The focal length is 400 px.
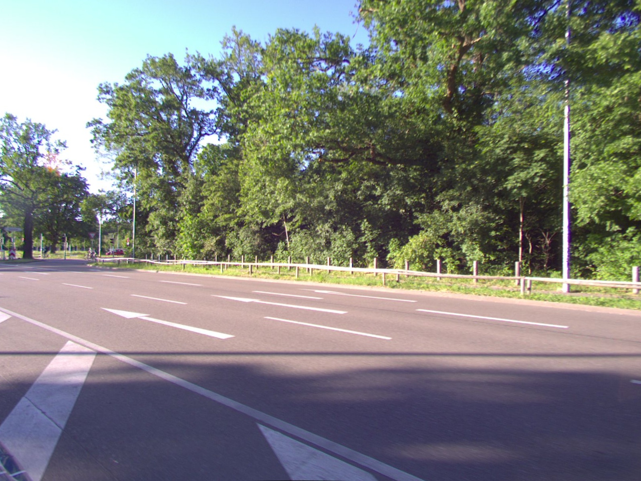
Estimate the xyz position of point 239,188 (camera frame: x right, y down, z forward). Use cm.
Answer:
(-662, -414, 3246)

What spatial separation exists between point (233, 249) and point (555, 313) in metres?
23.0

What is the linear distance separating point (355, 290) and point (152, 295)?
7243 millimetres

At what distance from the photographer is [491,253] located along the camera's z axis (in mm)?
18922

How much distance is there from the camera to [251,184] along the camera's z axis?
28371 millimetres

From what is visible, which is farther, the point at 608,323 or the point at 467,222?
the point at 467,222

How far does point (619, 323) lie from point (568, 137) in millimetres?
10238

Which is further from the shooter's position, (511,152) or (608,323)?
(511,152)

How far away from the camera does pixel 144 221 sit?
4292 centimetres

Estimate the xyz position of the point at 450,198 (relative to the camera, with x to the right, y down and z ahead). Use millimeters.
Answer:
(6313, -1983, 19712)

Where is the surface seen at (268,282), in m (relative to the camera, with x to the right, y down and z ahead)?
(-2.37, 1.87, 18.15)

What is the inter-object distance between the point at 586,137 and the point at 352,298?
1025cm

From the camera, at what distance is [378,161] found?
24175 mm

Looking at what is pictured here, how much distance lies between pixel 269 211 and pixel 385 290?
46.5 feet

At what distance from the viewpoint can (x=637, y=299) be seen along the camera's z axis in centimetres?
1105

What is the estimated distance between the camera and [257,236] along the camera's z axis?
29.2 m

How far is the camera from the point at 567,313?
979 cm

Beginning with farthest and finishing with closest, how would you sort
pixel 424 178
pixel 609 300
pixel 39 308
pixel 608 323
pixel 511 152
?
pixel 424 178 > pixel 511 152 > pixel 609 300 > pixel 39 308 > pixel 608 323

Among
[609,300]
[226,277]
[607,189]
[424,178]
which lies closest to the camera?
[609,300]

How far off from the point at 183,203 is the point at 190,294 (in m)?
26.1

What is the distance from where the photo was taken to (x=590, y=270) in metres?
18.8

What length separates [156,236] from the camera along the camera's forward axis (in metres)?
38.3

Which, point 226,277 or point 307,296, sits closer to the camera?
point 307,296
